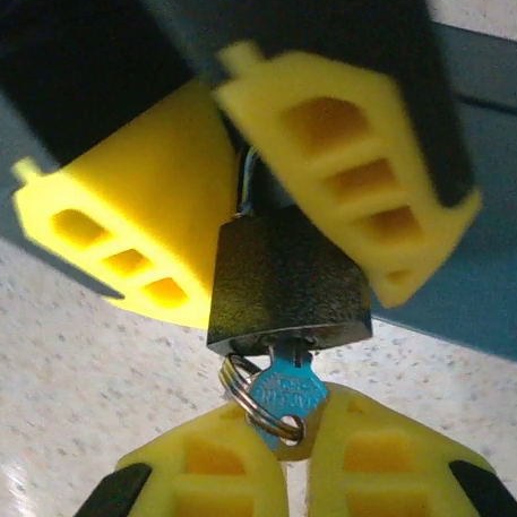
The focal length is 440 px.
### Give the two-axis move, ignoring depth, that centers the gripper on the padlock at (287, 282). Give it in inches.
0.1 inches left, 1.3 inches up

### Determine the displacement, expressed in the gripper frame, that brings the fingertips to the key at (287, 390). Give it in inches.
0.1 inches left, 0.7 inches up, 0.4 inches back

